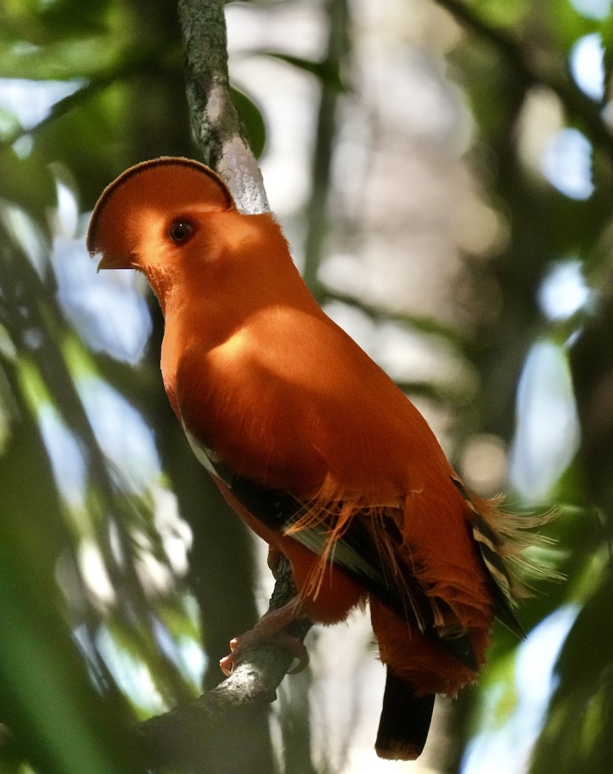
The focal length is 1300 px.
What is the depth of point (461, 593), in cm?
47.5
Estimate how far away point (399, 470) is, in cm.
48.8
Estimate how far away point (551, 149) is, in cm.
82.3
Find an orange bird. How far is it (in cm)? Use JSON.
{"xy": [315, 441], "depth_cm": 48.1}
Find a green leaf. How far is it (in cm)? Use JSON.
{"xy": [251, 120], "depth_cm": 68.3}
